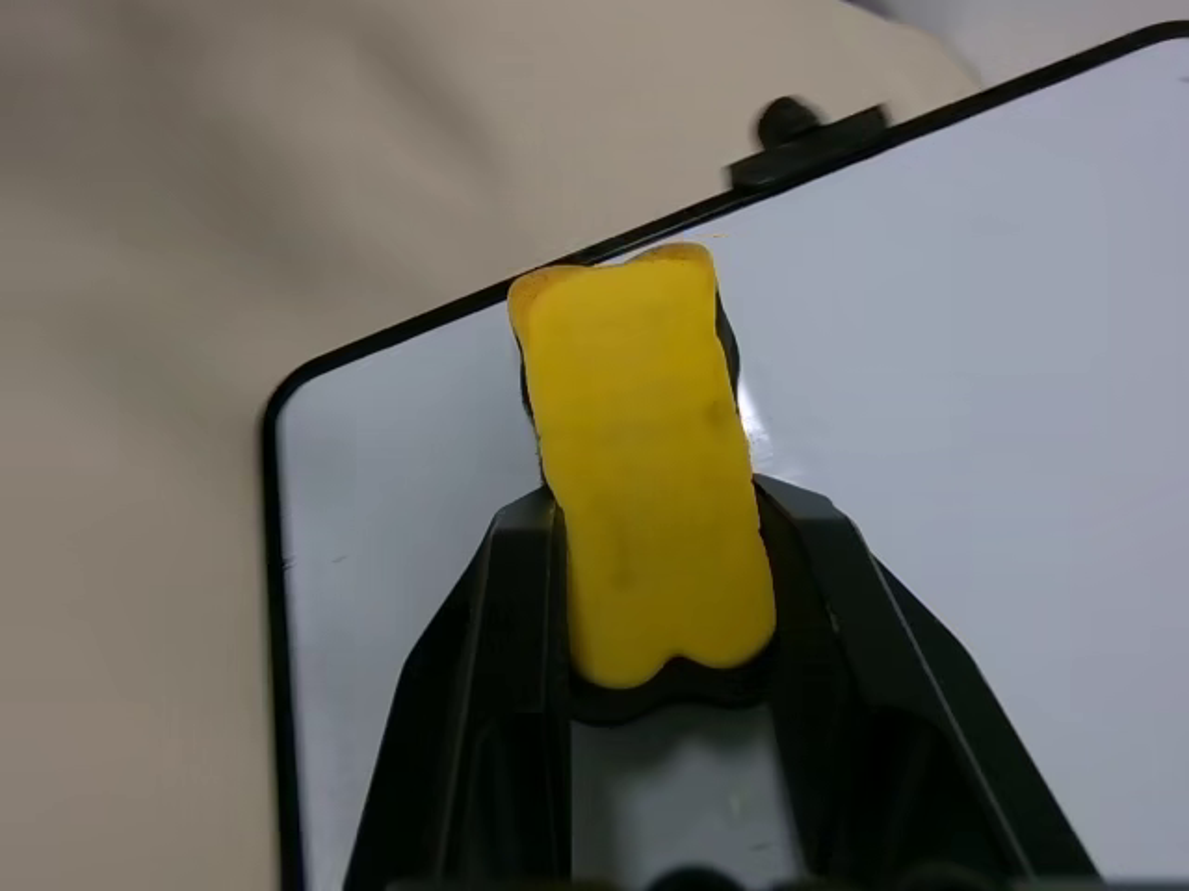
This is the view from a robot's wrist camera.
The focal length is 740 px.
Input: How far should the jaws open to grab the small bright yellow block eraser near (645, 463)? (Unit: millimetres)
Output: 25 mm wide.
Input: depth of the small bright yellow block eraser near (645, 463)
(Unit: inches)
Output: Looks like 3.5 in.
